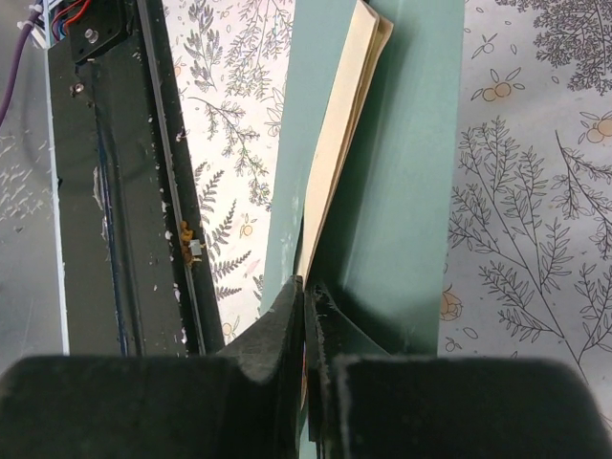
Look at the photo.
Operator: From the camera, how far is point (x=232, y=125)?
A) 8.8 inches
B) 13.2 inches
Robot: B
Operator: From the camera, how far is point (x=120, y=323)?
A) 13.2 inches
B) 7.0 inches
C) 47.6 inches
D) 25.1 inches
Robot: A
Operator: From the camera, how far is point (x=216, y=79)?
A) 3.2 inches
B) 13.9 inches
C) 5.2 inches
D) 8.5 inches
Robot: B
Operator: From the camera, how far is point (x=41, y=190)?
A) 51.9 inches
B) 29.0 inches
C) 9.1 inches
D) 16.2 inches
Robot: D
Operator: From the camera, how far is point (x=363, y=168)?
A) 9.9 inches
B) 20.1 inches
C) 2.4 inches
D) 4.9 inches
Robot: D
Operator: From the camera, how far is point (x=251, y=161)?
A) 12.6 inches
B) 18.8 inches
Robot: A
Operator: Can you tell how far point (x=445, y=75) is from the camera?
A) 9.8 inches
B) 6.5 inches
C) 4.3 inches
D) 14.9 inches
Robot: C
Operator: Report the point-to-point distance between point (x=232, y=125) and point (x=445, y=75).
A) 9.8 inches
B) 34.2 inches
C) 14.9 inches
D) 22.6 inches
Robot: A
